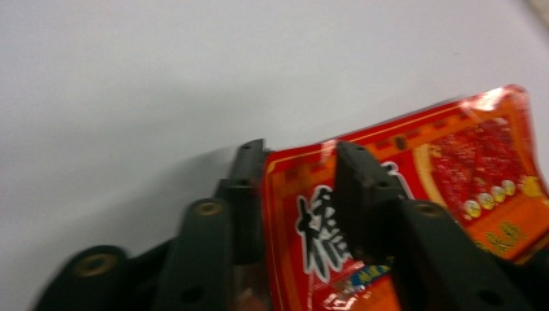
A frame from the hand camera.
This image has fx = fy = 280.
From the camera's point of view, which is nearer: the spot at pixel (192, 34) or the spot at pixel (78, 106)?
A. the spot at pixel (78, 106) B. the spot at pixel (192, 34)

A

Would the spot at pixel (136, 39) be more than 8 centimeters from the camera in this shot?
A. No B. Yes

B

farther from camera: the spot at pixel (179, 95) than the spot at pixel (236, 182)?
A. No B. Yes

B

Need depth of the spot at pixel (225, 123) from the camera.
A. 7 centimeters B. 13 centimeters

B

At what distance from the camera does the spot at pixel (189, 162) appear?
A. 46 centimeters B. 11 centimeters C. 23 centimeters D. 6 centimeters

B

